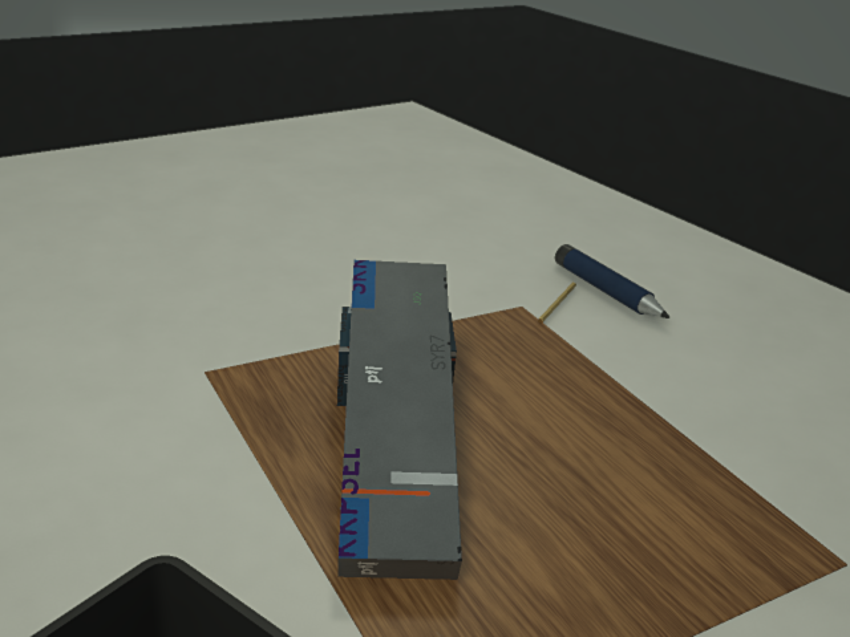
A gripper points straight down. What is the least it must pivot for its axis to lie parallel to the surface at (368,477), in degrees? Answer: 73
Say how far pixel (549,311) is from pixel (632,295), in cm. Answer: 6.6
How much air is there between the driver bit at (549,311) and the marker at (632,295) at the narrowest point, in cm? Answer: 1.1
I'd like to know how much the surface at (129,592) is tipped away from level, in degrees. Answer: 90
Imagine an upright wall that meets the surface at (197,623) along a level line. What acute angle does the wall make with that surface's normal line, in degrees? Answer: 90
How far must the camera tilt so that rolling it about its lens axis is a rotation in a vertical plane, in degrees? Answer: 29
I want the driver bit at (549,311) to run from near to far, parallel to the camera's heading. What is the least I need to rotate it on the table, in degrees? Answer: 26
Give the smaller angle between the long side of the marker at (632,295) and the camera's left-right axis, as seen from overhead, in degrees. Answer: 57
